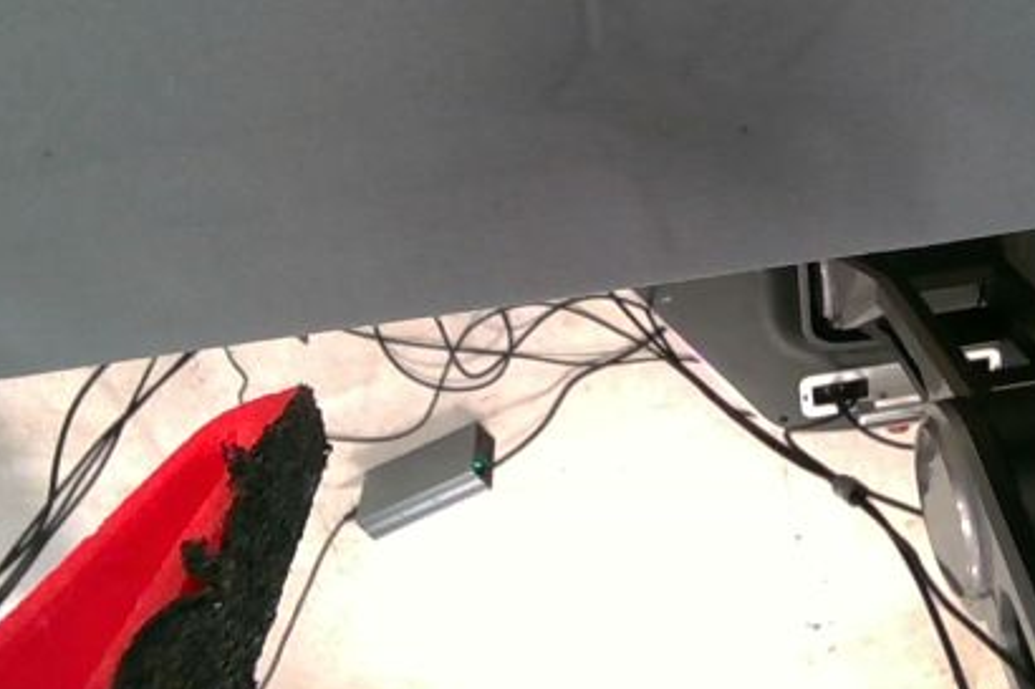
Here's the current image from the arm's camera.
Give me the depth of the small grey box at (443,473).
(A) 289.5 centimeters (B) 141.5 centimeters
B
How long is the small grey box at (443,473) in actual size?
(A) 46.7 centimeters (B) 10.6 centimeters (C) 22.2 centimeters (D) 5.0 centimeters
C
